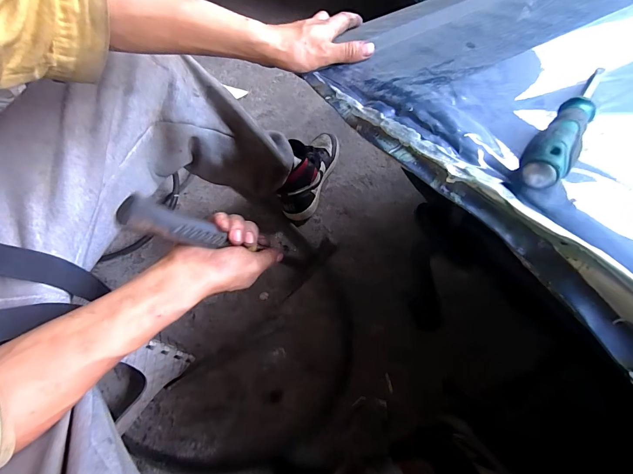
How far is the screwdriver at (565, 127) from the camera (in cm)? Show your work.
Edge pixels: (604, 70), (519, 176)
Real size parallel to the image plane ≈ 10.4 cm
Apparent size = sqrt((604 - 519)^2 + (176 - 70)^2) = 136 px
Focal length ≈ 320 px
Depth = focal length * real size / apparent size = 320 * 10.4 / 136 = 24.5 cm
